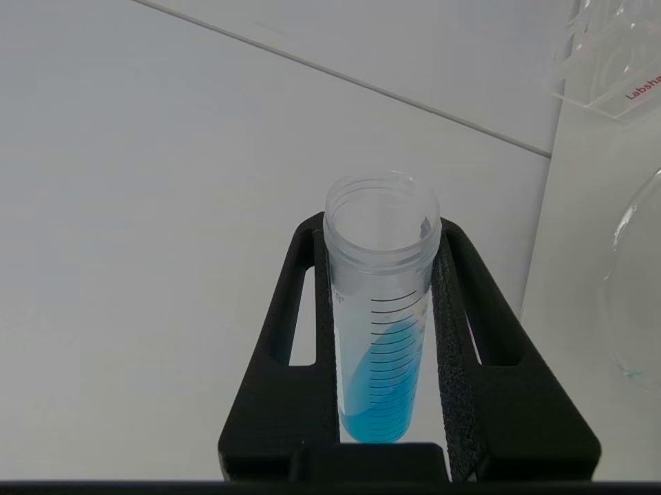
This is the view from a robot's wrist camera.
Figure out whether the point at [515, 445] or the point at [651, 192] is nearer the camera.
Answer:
point at [515, 445]
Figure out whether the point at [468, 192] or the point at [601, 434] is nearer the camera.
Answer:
point at [601, 434]
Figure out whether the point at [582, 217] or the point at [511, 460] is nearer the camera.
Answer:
point at [511, 460]
